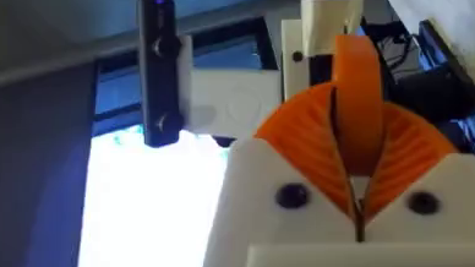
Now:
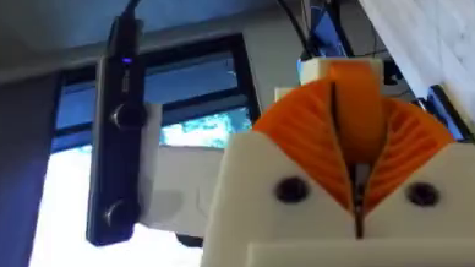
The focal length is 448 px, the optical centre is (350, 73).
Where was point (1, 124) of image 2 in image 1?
[46, 110]
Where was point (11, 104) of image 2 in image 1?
[54, 92]
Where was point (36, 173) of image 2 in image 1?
[80, 156]
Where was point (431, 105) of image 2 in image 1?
[422, 39]
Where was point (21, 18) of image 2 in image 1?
[57, 11]
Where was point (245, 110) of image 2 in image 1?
hidden
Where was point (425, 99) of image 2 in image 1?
[417, 34]
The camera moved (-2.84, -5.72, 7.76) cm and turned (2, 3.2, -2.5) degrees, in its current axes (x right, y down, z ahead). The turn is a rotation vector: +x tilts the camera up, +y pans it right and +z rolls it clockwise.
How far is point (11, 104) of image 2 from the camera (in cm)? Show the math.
In image 1: (54, 92)
Lens distortion: small
Without the rotation = (54, 92) rotated by (-2, -3.2, 2.5) degrees = (15, 95)
Disparity in y = 95 - 104 = -9 px, too small to triangulate
Depth by eye: about 295.2 cm
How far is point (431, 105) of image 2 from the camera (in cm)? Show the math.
In image 1: (422, 39)
Lens distortion: small
Without the rotation = (422, 39) rotated by (-2, -3.2, 2.5) degrees = (397, 57)
Disparity in y = 57 - 105 = -48 px
Pixels from centre = 57 - 73 = -16 px
Depth = (focal length * move down - pixels from centre * move ahead) / disparity = (448 * (-5.72) - (-16) * 7.76) / (-48) = (-2562.56 - (-124.16)) / (-48) = -2438.4 / (-48) = 50.8 cm
